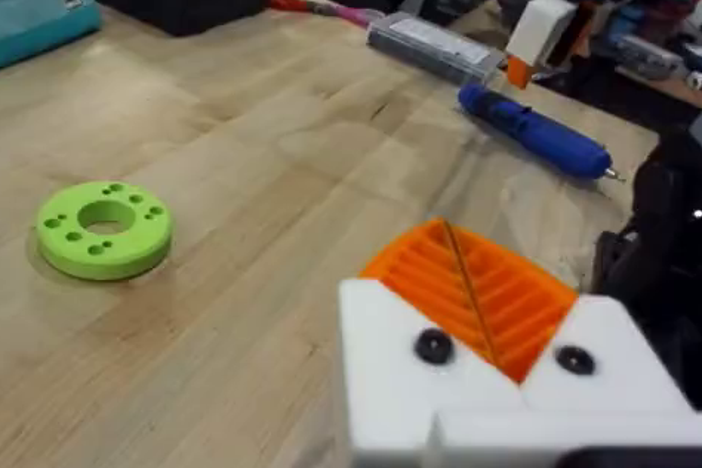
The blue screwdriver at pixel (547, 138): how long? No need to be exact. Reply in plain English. A ruler laid along the blue screwdriver at pixel (547, 138) would read about 23 cm.
